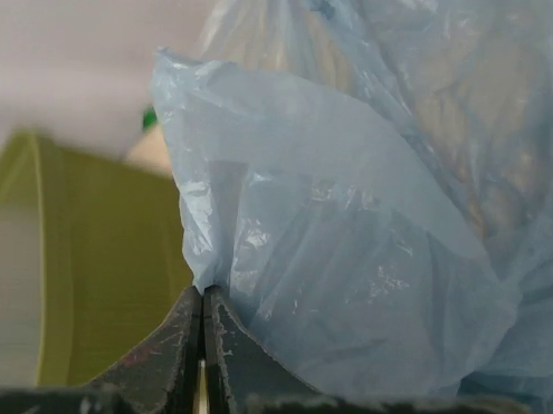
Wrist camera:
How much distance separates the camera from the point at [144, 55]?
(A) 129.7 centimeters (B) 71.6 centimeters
B
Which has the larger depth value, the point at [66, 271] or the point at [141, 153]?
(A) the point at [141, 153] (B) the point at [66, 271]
A
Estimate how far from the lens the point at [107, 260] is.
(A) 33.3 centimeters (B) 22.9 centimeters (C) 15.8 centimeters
A
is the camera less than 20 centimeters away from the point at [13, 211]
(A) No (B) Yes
A
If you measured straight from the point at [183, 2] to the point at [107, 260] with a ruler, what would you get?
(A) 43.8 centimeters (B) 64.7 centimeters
A
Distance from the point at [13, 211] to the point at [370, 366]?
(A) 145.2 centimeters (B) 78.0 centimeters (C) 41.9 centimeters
C
